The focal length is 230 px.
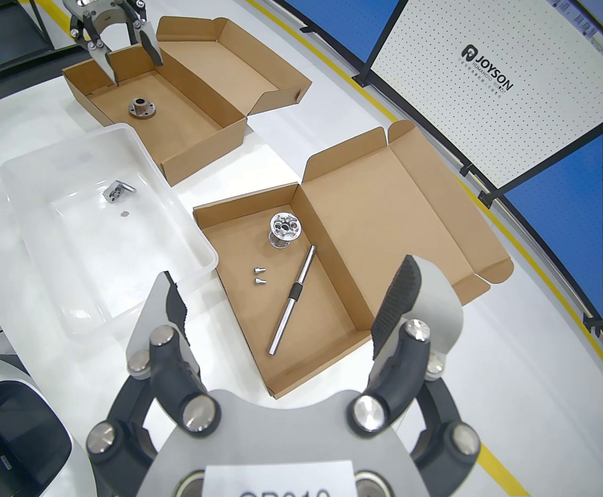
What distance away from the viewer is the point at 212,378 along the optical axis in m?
0.346

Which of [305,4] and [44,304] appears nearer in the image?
[44,304]

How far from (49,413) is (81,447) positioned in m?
0.061

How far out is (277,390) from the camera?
321mm

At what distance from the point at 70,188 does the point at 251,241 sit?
33.1 cm

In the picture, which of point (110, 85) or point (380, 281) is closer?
point (380, 281)

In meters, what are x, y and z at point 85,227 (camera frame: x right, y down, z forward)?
(-0.347, -0.035, 0.372)

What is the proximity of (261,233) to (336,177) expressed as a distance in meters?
0.189

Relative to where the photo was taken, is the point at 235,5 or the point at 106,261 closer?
the point at 106,261

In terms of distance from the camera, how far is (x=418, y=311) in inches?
3.04

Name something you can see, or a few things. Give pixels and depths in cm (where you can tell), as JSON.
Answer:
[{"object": "flanged metal hub", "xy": [141, 107], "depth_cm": 47.0}, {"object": "tiny disc", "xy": [124, 212], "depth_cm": 39.8}, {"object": "small metal bracket", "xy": [117, 191], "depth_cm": 40.2}, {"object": "clear plastic tray", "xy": [70, 244]}, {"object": "long rod", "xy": [291, 306], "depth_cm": 40.4}, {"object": "metal spool", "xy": [282, 230], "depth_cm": 41.5}]

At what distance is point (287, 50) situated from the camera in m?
1.704

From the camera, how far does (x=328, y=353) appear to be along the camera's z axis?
0.384 metres

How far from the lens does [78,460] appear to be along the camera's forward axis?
26.2 cm

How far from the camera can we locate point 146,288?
364 millimetres

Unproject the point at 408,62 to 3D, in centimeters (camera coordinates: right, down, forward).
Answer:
(84.2, -133.9, 151.2)

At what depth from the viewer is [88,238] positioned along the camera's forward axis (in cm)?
36.7

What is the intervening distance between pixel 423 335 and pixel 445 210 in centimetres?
46.0
